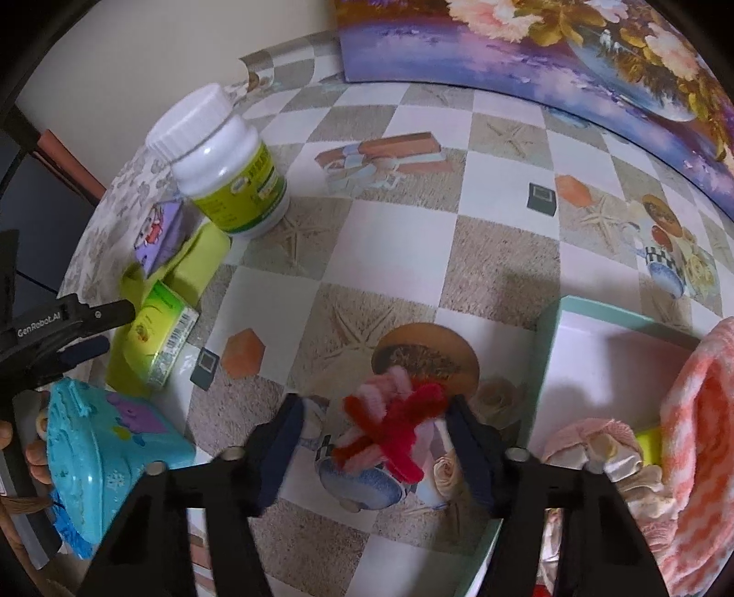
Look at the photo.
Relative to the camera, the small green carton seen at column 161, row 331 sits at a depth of 146 millimetres.
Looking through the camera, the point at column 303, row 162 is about 195 millimetres away.
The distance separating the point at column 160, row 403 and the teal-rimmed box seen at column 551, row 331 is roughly 243 millimetres.
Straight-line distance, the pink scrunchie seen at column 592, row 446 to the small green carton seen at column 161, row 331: 241 millimetres.
